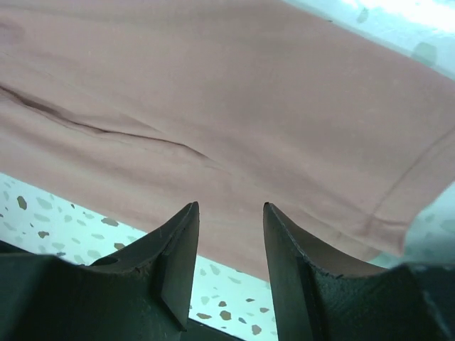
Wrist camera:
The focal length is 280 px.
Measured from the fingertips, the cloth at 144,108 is 124 mm away.
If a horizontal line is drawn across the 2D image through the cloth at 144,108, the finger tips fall below it.
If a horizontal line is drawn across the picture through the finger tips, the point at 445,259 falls below it.
